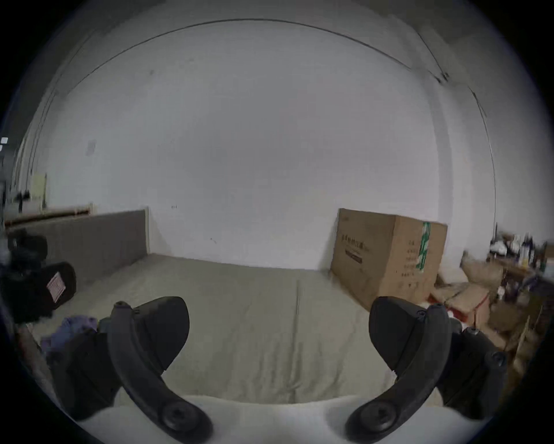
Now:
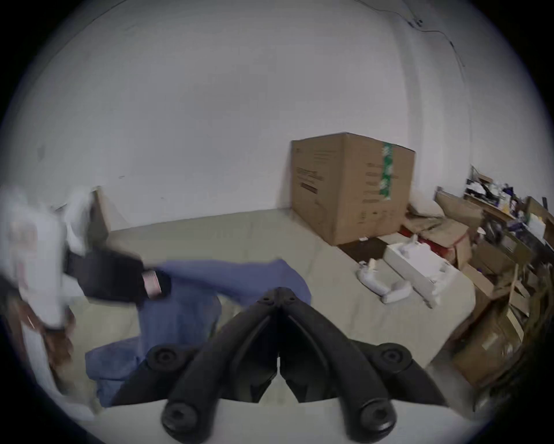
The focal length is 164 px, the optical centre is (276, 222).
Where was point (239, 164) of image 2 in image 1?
[291, 223]
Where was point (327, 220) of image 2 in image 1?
[368, 289]
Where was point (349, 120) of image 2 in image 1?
[391, 191]
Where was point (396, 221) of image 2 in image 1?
[426, 291]
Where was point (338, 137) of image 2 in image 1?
[389, 218]
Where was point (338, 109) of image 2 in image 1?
[382, 180]
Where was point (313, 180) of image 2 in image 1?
[359, 251]
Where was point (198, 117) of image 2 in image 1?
[260, 172]
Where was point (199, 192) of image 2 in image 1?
[249, 242]
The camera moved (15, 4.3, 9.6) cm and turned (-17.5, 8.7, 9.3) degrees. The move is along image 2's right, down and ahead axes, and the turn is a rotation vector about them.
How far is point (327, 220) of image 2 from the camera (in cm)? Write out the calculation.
Match in image 1: (368, 289)
Lens distortion: too large to triangulate
Depth ~ 74.5 cm
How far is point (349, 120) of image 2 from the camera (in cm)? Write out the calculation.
Match in image 1: (391, 191)
Lens distortion: too large to triangulate
Depth ~ 108.2 cm
